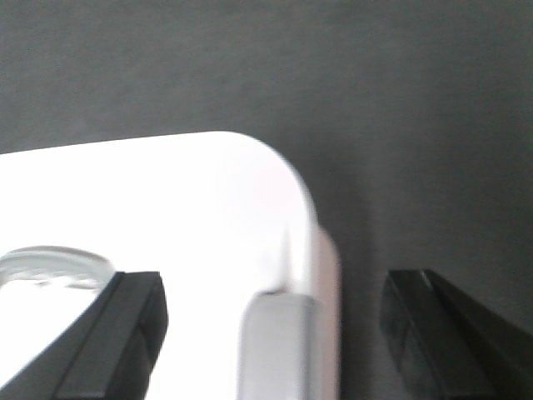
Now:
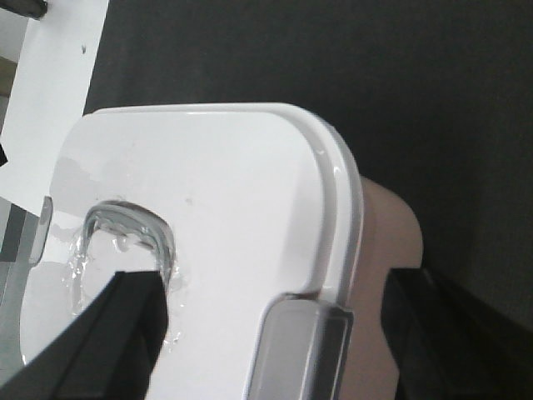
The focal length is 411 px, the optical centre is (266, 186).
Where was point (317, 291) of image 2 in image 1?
[288, 286]
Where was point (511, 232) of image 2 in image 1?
[402, 239]
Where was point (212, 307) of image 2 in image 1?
[177, 327]
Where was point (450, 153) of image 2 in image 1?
[346, 182]
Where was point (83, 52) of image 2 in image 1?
out of view
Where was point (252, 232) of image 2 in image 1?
[216, 246]
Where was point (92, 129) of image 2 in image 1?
out of view
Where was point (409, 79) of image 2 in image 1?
[305, 125]
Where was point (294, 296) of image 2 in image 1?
[267, 294]
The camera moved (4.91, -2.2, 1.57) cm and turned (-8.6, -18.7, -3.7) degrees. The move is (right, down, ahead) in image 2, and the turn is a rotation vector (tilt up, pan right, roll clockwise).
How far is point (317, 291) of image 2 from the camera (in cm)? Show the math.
Match in image 1: (288, 286)
Lens distortion: small
Corrected for the turn = (288, 286) rotated by (8.6, 18.7, 3.7) degrees = (423, 233)
Disparity in x = 423 - 317 = 106 px
Pixels from centre = 423 - 266 = 157 px
Depth = (focal length × move right - pixels from centre × move ahead) / disparity = (411 × 4.91 - 157 × 1.57) / 106 = (2018.01 - 246.49) / 106 = 1771.52 / 106 = 16.7 cm
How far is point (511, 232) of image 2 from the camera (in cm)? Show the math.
Match in image 1: (402, 239)
Lens distortion: small
Corrected for the turn = (402, 239) rotated by (8.6, 18.7, 3.7) degrees = (571, 196)
Disparity in x = 571 - 511 = 60 px
Pixels from centre = 571 - 266 = 305 px
Depth = (focal length × move right - pixels from centre × move ahead) / disparity = (411 × 4.91 - 305 × 1.57) / 60 = (2018.01 - 478.85) / 60 = 1539.16 / 60 = 25.7 cm
